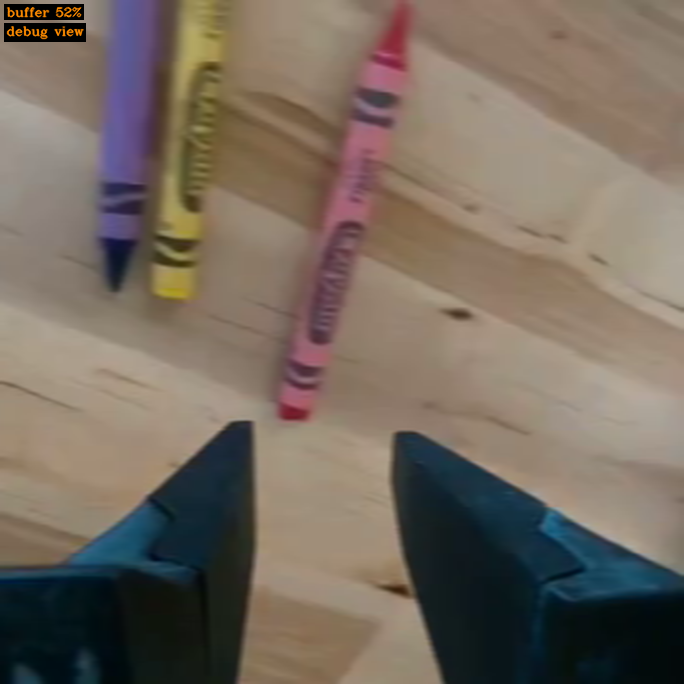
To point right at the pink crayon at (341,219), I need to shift zero centimetres to the right and three centimetres up.
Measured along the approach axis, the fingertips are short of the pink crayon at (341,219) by four centimetres.
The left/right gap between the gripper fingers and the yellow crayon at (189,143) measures three centimetres to the left.
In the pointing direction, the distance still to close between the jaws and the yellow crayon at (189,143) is three centimetres.
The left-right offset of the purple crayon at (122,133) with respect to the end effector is four centimetres to the left.
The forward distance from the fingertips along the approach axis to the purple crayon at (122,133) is four centimetres.
